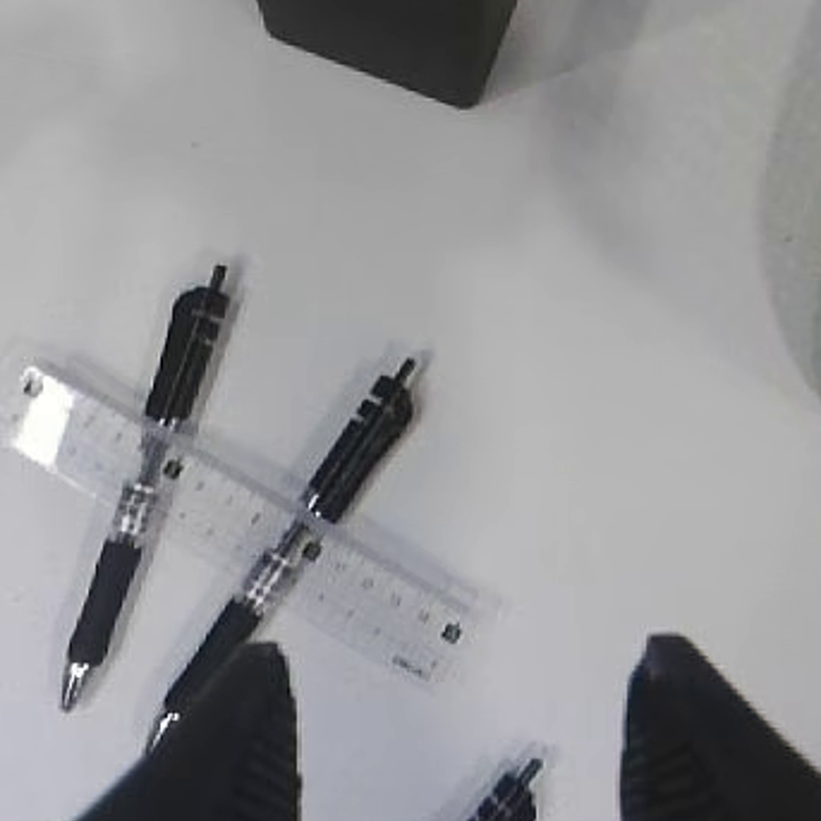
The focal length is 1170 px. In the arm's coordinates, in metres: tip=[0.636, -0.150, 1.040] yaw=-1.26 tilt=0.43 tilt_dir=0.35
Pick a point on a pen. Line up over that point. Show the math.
Pen: at (202, 305)
Going straight down, the gripper lands at: (450, 506)
Error right in the image ≈ -0.078 m
Error up in the image ≈ 0.064 m
Image right, in the arm's axes = (cos(yaw), sin(yaw)) = (cos(-1.26), sin(-1.26)) = (0.306, -0.952)
Image up, in the arm's axes = (-sin(yaw), cos(yaw)) = (0.952, 0.306)
Move = error right × image right + error up × image up = -0.078 × (0.306, -0.952) + 0.064 × (0.952, 0.306) = (0.037, 0.094) m
New position = tip + move = (0.636, -0.150) + (0.037, 0.094) = (0.673, -0.056) m
Distance to move = √(0.037² + 0.094²) = 0.101 m
Lined up before the move (within 0.02 m)? 0.101 ≥ 0.02, so no
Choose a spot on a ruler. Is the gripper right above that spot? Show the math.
Ruler: at (398, 609)
Going straight down, the gripper lands at: (450, 506)
Error right in the image ≈ -0.016 m
Error up in the image ≈ -0.031 m
Image right, in the arm's axes = (cos(yaw), sin(yaw)) = (cos(-1.26), sin(-1.26)) = (0.306, -0.952)
Image up, in the arm's axes = (-sin(yaw), cos(yaw)) = (0.952, 0.306)
Move = error right × image right + error up × image up = -0.016 × (0.306, -0.952) + (-0.031) × (0.952, 0.306) = (-0.034, 0.006) m
New position = tip + move = (0.636, -0.150) + (-0.034, 0.006) = (0.602, -0.144) m
Distance to move = √((-0.034)² + 0.006²) = 0.035 m
Lined up (within 0.02 m)? 0.035 ≥ 0.02, so no
